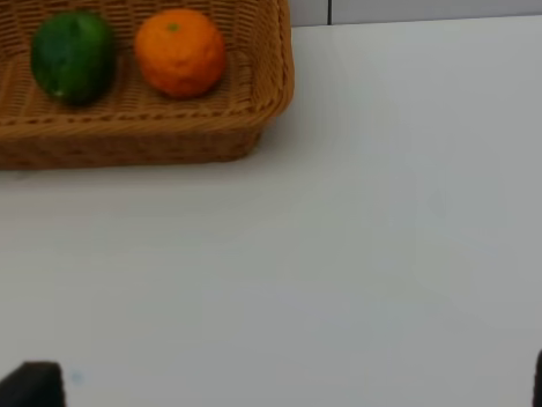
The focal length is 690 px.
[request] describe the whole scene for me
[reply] A brown woven basket sits at the top left of a plain white surface, holding a round orange fruit and a dark green fruit or vegetable. The rest of the surface is mostly bare. Dark gripper tips poke in at the lower left and right edges.
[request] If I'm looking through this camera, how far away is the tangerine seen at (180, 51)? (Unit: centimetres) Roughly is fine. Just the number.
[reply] 55
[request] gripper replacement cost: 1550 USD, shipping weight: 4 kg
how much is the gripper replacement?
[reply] The gripper replacement costs 1550 USD.
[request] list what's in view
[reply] There's a woven basket, an orange citrus fruit, a dark green fruit or vegetable, a white surface and parts of a dark gripper.
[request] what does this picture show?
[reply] It shows a wicker basket with an orange fruit and a dark green item in it, on a mostly empty white tabletop.
